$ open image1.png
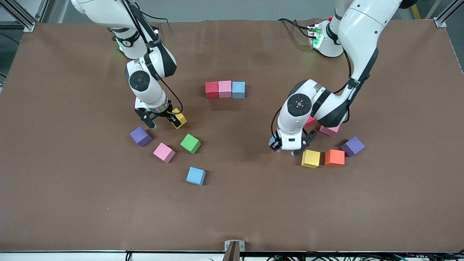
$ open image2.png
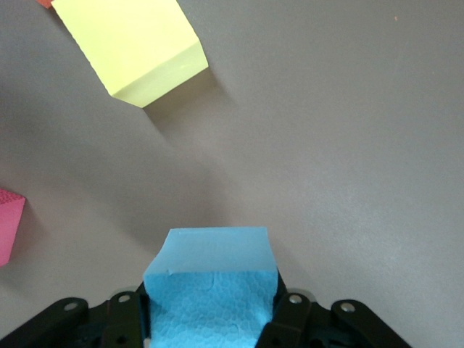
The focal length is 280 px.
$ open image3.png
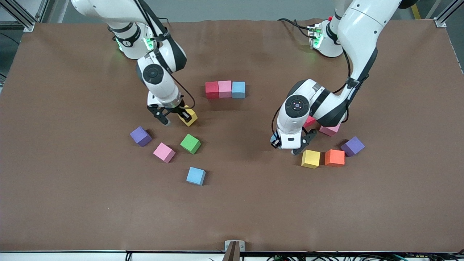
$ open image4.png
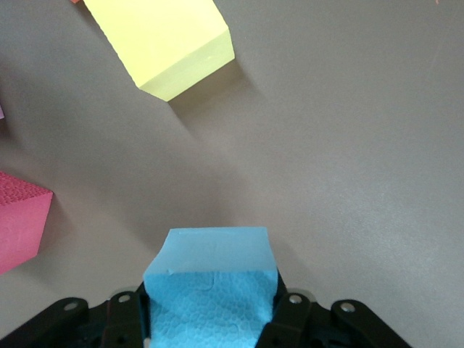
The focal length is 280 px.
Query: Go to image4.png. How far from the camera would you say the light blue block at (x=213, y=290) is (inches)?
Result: about 4.6 inches
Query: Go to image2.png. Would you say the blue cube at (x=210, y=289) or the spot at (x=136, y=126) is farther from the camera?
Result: the spot at (x=136, y=126)
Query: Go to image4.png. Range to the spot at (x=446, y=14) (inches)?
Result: about 7.8 inches
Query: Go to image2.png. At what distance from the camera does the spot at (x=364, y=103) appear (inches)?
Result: about 8.7 inches
